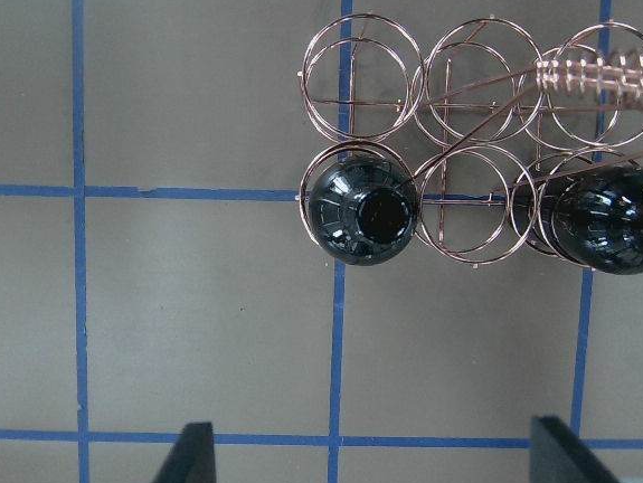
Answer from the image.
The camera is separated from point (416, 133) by 47.7 centimetres.
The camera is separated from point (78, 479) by 51.5 centimetres.
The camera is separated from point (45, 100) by 47.4 centimetres.
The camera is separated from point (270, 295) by 49.4 centimetres.
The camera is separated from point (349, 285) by 49.2 centimetres.
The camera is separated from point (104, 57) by 47.0 centimetres.
